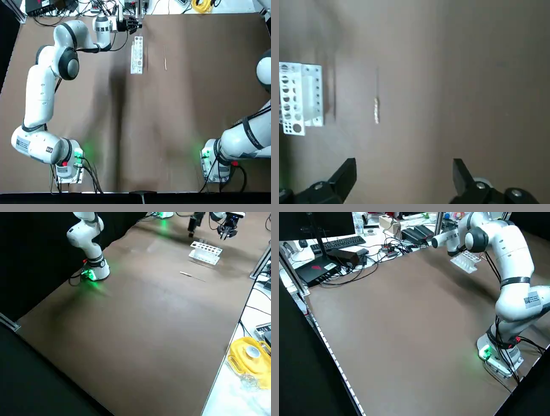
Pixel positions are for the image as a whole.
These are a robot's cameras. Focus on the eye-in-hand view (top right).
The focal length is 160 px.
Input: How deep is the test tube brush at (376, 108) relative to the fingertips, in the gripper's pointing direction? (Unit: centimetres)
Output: 42.3 centimetres ahead.
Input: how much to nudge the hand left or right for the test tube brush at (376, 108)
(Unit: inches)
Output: 5.1 inches to the left.
